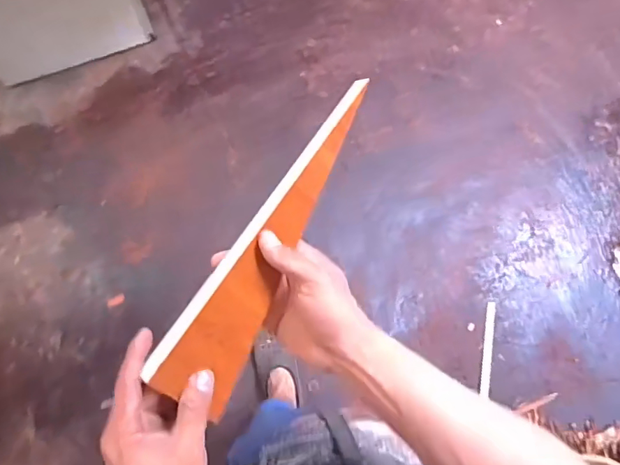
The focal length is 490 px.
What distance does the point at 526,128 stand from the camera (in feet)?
5.309

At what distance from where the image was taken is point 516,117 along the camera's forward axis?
162.5 cm

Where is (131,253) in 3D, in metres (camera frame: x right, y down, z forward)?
(-0.564, 0.067, 1.562)

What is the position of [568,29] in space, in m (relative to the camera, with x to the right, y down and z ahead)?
(0.876, -0.687, 1.673)

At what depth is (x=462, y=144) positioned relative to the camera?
5.182 ft

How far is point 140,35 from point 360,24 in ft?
2.347

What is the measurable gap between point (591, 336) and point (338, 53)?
1.129m

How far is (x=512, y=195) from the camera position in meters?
1.522

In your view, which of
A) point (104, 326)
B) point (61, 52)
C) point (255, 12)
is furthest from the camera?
point (255, 12)

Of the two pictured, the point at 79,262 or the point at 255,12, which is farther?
the point at 255,12

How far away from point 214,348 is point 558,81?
5.430 feet

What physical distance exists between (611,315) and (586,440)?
0.345 metres

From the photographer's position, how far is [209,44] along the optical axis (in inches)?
61.70

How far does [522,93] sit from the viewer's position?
1.639 metres

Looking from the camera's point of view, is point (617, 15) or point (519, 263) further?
point (617, 15)

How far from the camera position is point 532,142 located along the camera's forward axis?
1.599 meters

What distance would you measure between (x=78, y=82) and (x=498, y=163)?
1.364 meters

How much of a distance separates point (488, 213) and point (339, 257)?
47.1 cm

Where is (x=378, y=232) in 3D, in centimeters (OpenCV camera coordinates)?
(20.3, 0.1, 145.6)

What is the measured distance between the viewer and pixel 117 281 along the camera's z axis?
5.058 feet

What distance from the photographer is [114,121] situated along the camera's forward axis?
5.183 feet

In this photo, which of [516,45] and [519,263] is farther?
[516,45]

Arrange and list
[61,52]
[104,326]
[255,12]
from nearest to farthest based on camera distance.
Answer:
[104,326] → [61,52] → [255,12]
